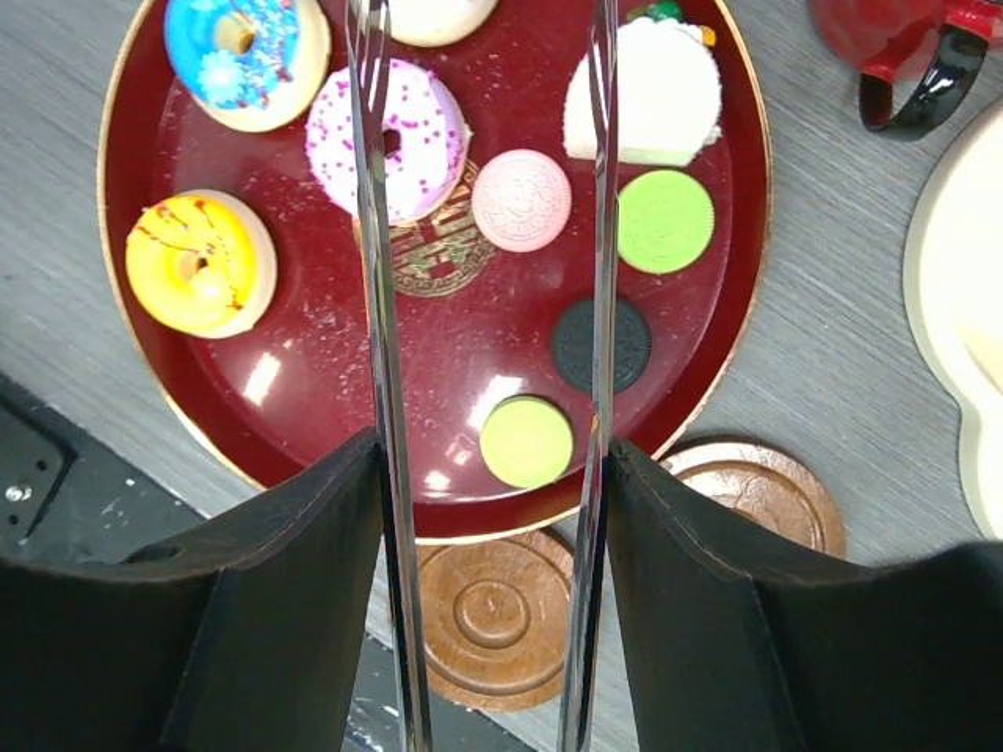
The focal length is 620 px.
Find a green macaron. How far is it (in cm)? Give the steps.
Position in the image: (665, 223)
Opposite edges: (666, 169), (666, 273)
Size in pixels = 273 - 169 = 104 px
Actual size ≈ 4.4 cm
Depth = focal length * actual size / size in pixels = 620 * 4.4 / 104 = 26.2 cm
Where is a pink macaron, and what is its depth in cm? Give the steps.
Position in the image: (521, 201)
Opposite edges: (521, 149), (521, 253)
Size in pixels = 253 - 149 = 104 px
Actual size ≈ 4.5 cm
Depth = focal length * actual size / size in pixels = 620 * 4.5 / 104 = 26.8 cm
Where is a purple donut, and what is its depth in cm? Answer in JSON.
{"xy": [419, 143], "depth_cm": 25.1}
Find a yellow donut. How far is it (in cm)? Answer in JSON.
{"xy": [201, 263], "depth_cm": 27.9}
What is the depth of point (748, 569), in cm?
7.2
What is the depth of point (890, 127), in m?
0.20
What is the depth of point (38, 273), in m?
0.32
